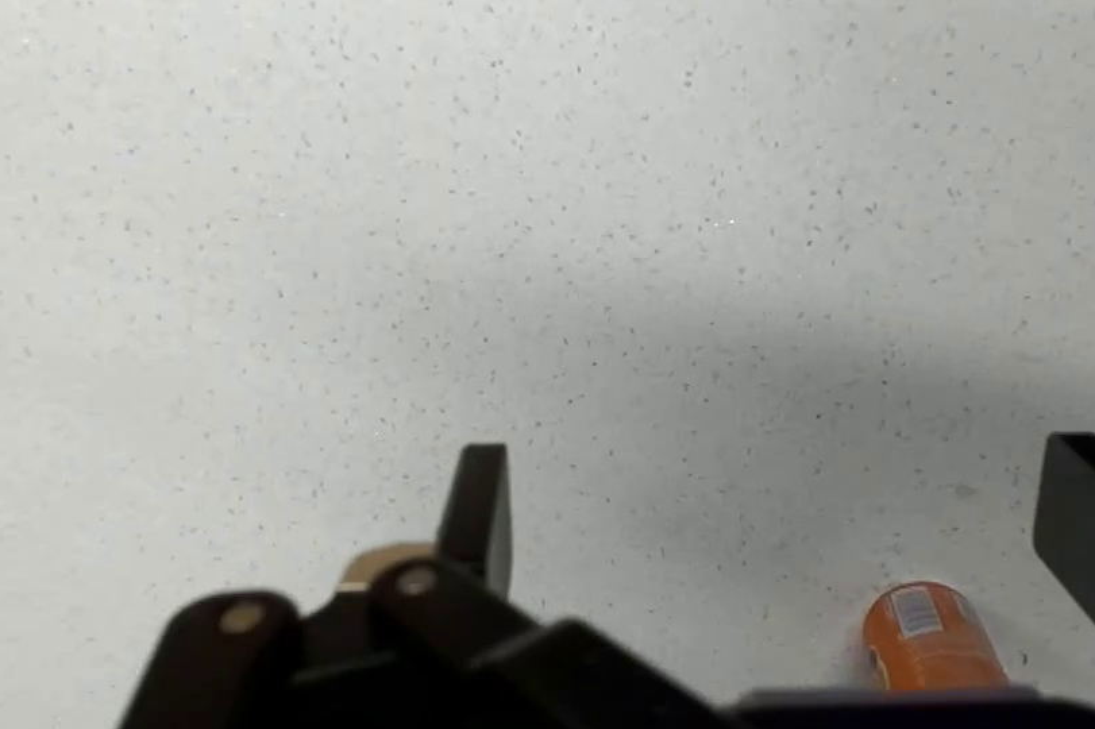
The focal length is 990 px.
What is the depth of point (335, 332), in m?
0.488
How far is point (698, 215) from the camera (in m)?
0.452
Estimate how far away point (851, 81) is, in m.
0.428
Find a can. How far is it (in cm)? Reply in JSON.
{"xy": [932, 639], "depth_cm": 44.9}
